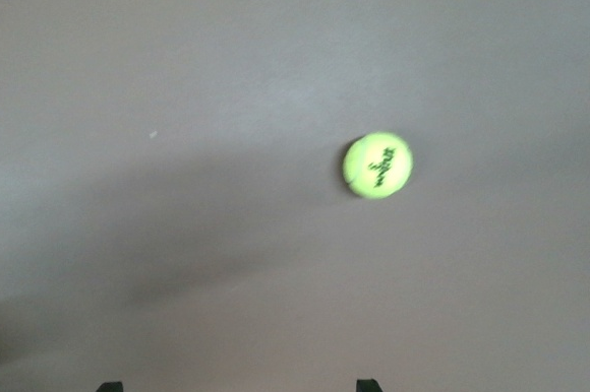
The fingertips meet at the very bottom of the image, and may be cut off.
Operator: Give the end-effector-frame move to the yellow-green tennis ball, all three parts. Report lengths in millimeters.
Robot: Right 124 millimeters / up 117 millimeters / forward 240 millimeters
